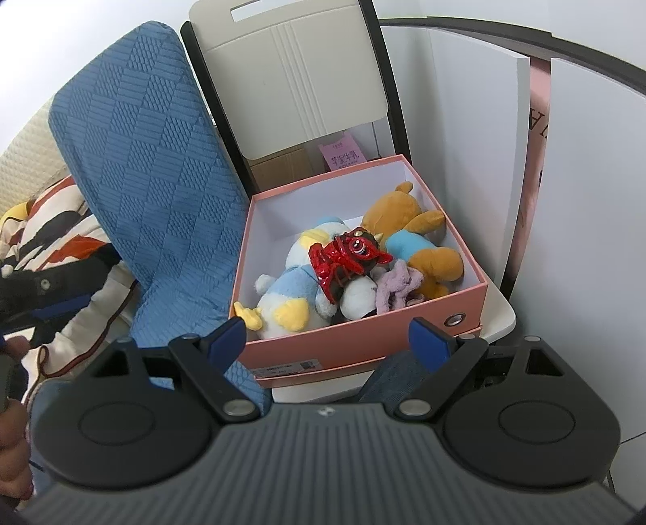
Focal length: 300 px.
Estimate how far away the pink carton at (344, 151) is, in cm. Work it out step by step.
True size ≈ 15.2 cm
Endpoints: (326, 162), (358, 144)
Size in pixels = √((358 - 326)² + (162 - 144)²) = 37 px
Depth = focal length · true size / size in pixels = 300 · 15.2 / 37 = 123.2 cm
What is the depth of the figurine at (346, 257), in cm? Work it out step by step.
True size ≈ 7.9 cm
Endpoints: (318, 280), (372, 236)
Size in pixels = √((372 - 318)² + (280 - 236)²) = 70 px
Depth = focal length · true size / size in pixels = 300 · 7.9 / 70 = 33.9 cm
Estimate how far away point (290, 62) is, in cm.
44.1
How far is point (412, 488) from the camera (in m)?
0.04
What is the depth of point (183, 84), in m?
0.38
